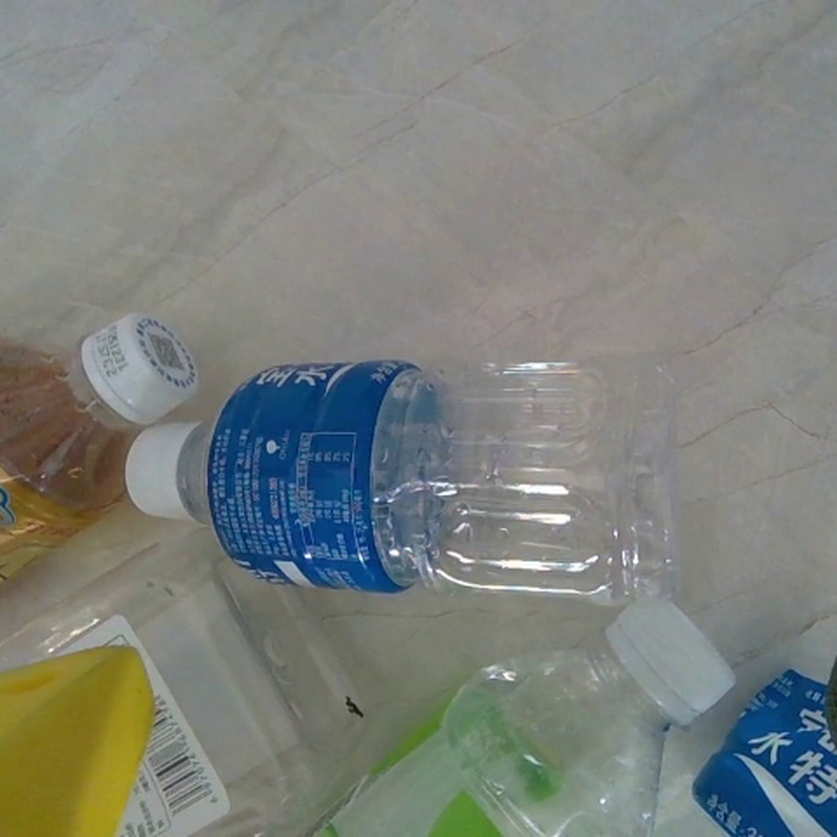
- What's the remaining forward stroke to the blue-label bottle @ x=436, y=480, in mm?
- approximately 75 mm
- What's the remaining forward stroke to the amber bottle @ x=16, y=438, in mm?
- approximately 99 mm
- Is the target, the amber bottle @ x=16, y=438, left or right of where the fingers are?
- left
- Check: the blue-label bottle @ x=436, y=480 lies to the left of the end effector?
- yes
